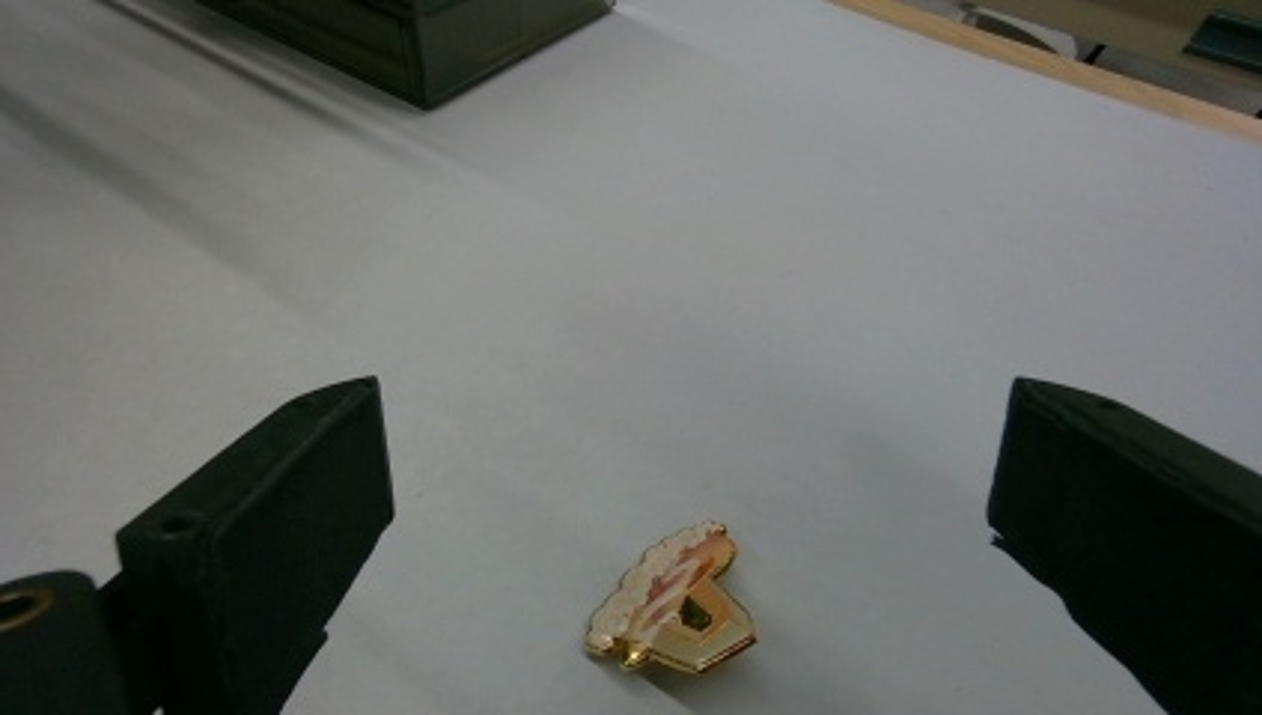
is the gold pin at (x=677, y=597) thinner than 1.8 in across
Yes
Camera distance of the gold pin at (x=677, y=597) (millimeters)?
The estimated depth of the gold pin at (x=677, y=597) from the camera is 131 mm.
